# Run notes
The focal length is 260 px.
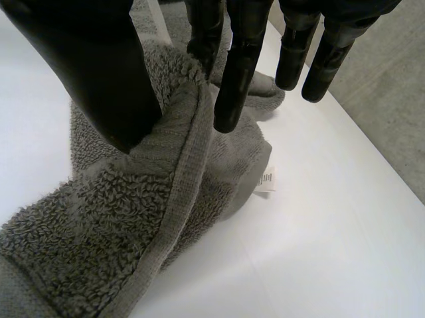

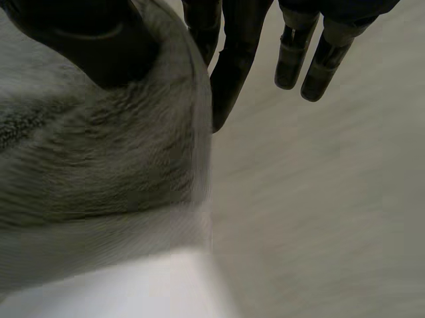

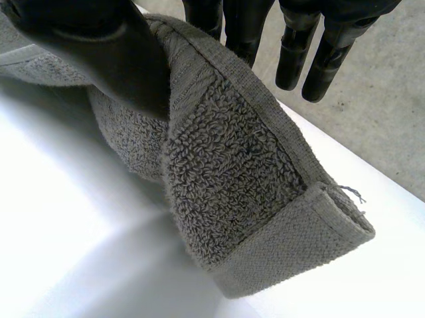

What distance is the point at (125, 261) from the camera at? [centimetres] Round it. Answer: 21
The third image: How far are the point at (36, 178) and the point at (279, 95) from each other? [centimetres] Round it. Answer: 60
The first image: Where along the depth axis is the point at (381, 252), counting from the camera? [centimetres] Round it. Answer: 39
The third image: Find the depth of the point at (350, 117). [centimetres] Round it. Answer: 61
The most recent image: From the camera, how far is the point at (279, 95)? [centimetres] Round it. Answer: 69
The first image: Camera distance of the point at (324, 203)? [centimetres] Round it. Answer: 39
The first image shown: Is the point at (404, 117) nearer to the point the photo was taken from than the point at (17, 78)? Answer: no
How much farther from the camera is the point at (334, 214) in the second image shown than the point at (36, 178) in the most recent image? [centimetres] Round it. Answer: 30
